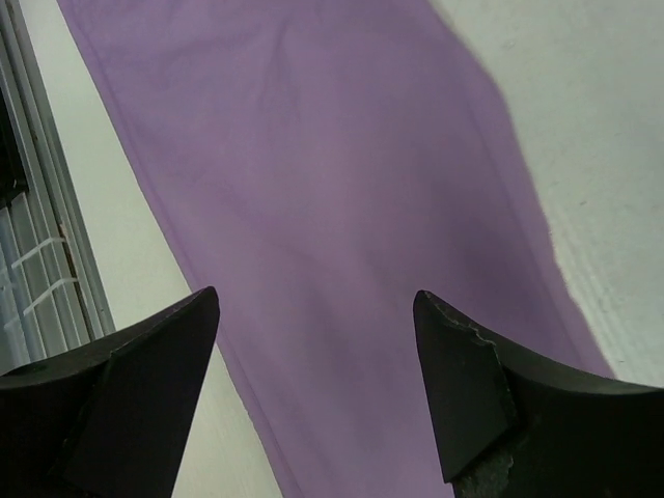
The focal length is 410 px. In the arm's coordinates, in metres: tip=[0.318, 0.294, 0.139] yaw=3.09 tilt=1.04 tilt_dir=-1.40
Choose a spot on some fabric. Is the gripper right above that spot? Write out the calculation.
Fabric: pixel (322, 149)
Spot straight below the gripper: (383, 302)
Offset right in the image ~ -0.039 m
Offset up in the image ~ 0.100 m
Image right, in the arm's axes = (cos(yaw), sin(yaw)) = (cos(3.09), sin(3.09)) = (-0.999, 0.052)
Image up, in the arm's axes = (-sin(yaw), cos(yaw)) = (-0.052, -0.999)
Move = offset right * image right + offset up * image up = -0.039 * (-0.999, 0.052) + 0.100 * (-0.052, -0.999) = (0.034, -0.102) m
Goal = tip + move = (0.318, 0.294) + (0.034, -0.102) = (0.352, 0.192) m
Distance to move = sqrt(0.034**2 + (-0.102)**2) = 0.108 m
Lined up (within 0.02 m)? 0.108 >= 0.02, so no
